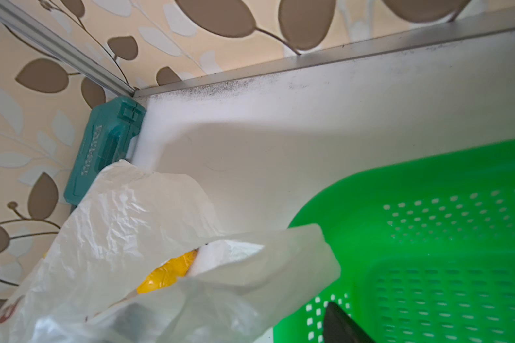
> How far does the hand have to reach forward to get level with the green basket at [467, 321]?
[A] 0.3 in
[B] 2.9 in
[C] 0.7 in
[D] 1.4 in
D
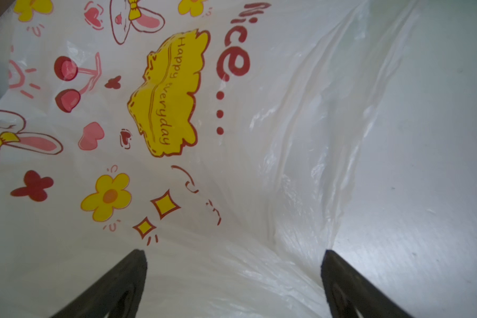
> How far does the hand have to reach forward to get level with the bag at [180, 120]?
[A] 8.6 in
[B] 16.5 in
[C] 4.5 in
C
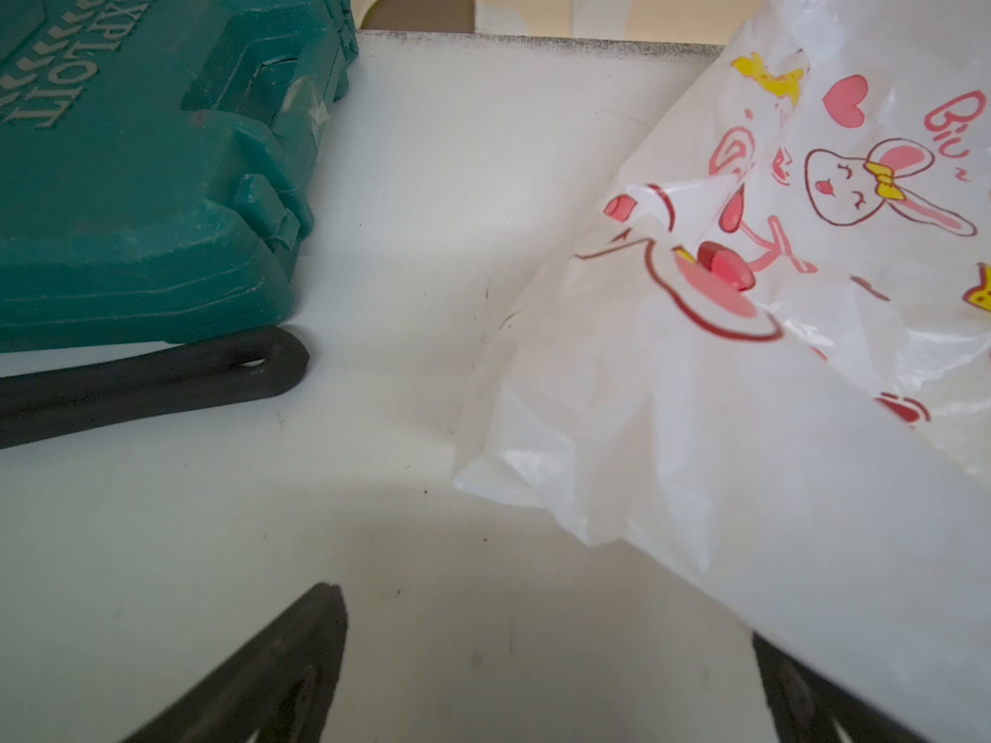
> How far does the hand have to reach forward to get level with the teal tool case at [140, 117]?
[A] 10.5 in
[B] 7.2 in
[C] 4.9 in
C
